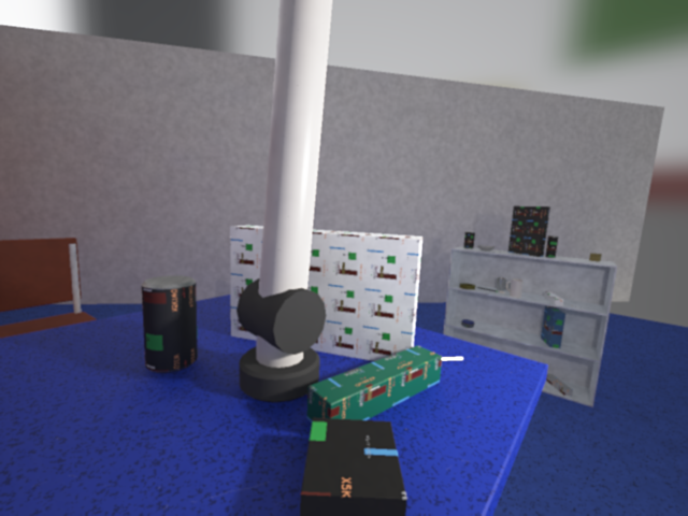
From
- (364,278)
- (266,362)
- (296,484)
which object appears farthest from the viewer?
(364,278)

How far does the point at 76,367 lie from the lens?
17.24 inches

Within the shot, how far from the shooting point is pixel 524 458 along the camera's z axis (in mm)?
1425

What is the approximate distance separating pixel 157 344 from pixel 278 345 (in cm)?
18.1

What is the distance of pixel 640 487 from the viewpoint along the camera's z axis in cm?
129.7

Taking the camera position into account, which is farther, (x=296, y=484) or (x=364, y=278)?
(x=364, y=278)

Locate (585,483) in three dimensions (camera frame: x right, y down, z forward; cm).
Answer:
(98.1, 91.6, 130.6)

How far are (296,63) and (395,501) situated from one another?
0.42 metres

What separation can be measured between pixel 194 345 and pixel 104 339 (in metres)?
0.20

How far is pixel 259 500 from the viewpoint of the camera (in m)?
0.25

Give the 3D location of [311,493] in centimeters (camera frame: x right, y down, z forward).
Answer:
(-2.3, 16.8, 22.8)

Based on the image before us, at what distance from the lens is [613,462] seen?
1.42m

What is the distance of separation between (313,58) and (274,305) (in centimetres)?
28.1

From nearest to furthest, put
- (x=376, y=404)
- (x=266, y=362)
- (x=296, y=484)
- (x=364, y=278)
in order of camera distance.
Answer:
(x=296, y=484)
(x=376, y=404)
(x=266, y=362)
(x=364, y=278)

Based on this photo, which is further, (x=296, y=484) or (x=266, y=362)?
(x=266, y=362)

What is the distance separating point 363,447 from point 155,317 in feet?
1.01

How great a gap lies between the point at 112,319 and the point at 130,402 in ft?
1.06

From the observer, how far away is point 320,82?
37.2 centimetres

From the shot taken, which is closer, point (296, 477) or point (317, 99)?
point (296, 477)

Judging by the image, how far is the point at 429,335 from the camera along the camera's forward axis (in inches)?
23.95

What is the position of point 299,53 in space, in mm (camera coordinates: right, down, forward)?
(-49, -226, 354)

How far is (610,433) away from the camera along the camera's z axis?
1618 mm

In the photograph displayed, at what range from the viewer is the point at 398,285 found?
0.47m
